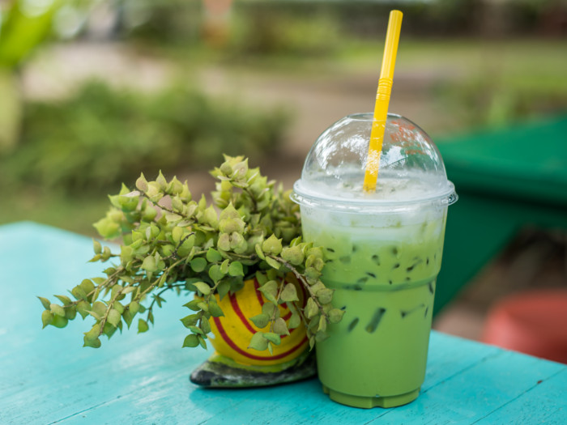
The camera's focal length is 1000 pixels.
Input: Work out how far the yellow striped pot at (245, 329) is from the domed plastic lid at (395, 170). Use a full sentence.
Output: The estimated distance from the domed plastic lid at (395, 170) to the yellow striped pot at (245, 329) is 5 inches.
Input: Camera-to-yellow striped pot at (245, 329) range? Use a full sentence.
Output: Seen from the camera, the yellow striped pot at (245, 329) lies at a depth of 24 inches.
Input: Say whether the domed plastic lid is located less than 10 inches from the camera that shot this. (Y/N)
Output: N
